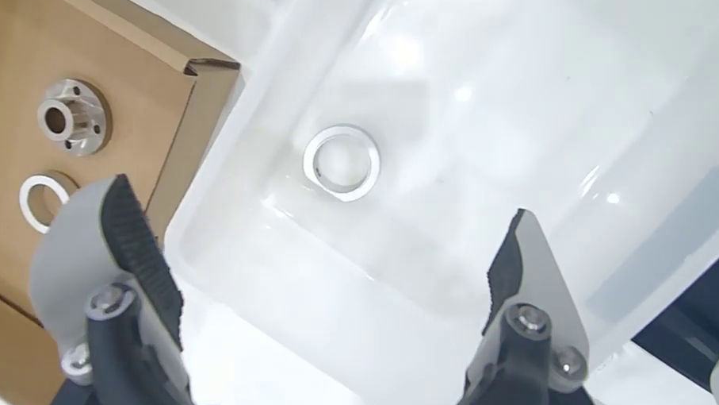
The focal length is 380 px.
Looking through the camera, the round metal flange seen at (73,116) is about 0.259 meters away.
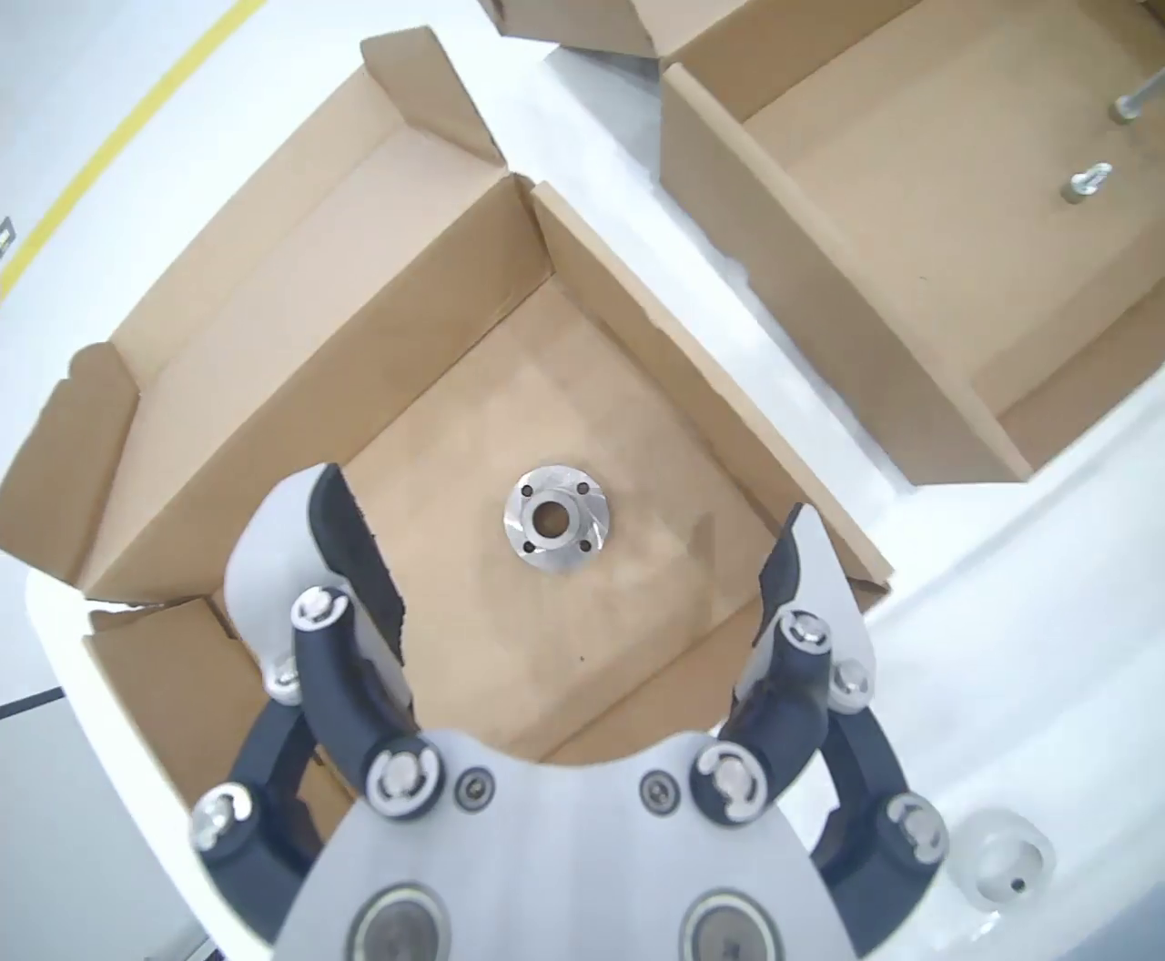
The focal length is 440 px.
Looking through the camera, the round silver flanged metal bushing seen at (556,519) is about 0.229 meters away.
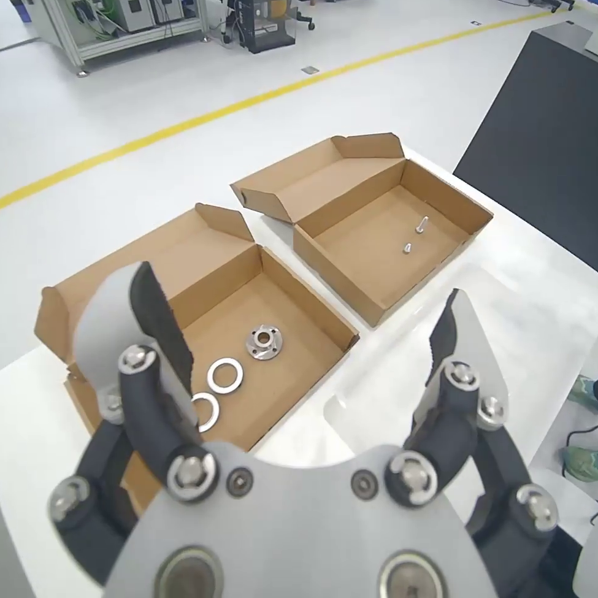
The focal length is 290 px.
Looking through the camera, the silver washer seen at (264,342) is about 0.457 meters away.
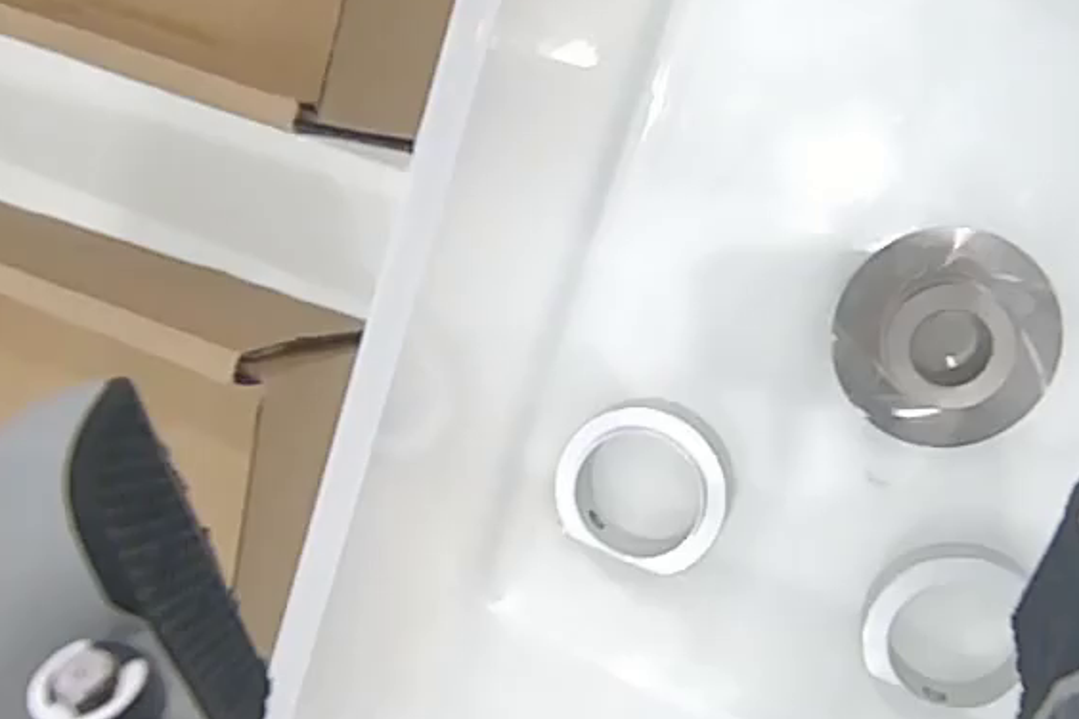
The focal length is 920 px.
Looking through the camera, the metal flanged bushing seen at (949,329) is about 0.219 meters away.
